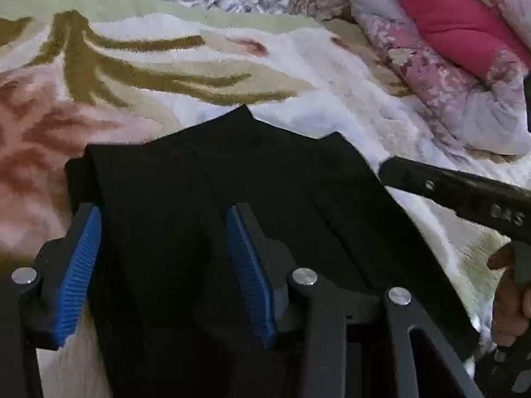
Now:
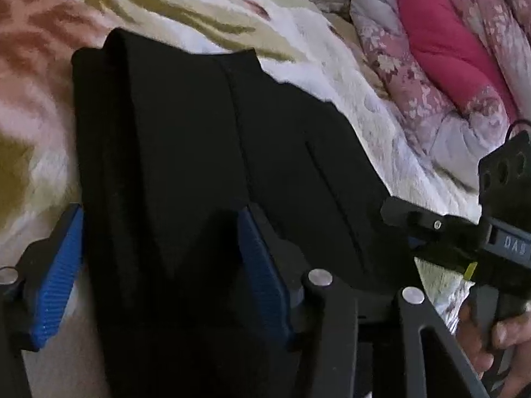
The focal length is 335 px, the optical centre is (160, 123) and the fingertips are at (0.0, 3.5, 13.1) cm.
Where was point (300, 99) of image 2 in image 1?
[291, 148]
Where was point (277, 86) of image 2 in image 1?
[261, 147]
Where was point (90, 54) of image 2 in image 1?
[76, 165]
